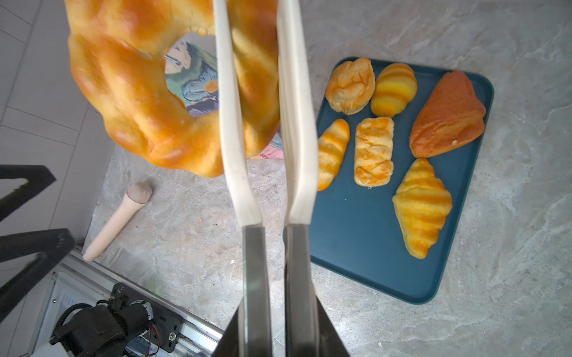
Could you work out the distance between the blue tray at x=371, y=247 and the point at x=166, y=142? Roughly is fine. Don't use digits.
thirty-six centimetres
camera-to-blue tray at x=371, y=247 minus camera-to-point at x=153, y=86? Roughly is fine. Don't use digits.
twenty-six centimetres
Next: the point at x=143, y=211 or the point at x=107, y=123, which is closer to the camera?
the point at x=107, y=123
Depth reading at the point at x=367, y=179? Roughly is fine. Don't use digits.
thirty-three centimetres
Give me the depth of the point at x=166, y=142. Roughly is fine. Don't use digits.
eleven centimetres
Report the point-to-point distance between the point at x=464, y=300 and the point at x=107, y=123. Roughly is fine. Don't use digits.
forty-nine centimetres
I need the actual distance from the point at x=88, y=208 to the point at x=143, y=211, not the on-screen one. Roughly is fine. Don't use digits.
twenty-three centimetres
